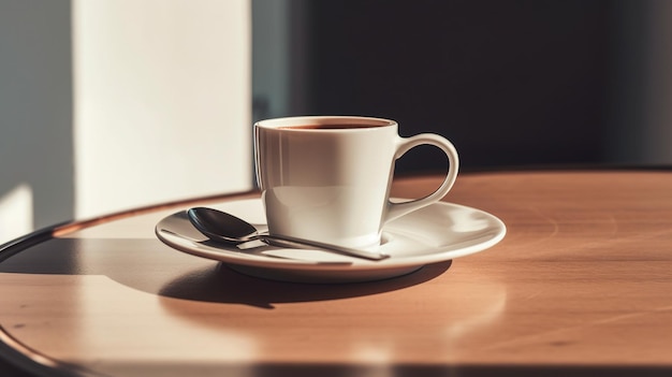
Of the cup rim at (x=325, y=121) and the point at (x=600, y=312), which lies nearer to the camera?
the point at (x=600, y=312)
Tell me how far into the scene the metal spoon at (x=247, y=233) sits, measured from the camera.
I'd say 0.557 metres.
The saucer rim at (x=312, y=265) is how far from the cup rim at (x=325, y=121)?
About 0.123 metres apart.
